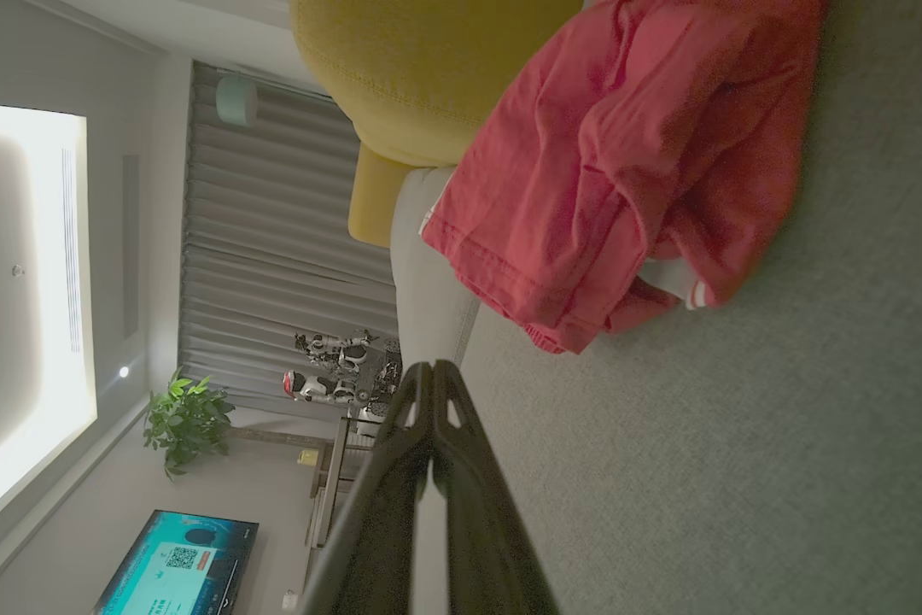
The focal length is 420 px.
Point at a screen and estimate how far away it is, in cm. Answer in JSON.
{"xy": [137, 580], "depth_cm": 243.6}
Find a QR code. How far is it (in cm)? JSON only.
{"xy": [181, 557], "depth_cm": 263.3}
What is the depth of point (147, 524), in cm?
277.8
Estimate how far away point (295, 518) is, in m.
3.184
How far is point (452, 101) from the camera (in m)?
0.520
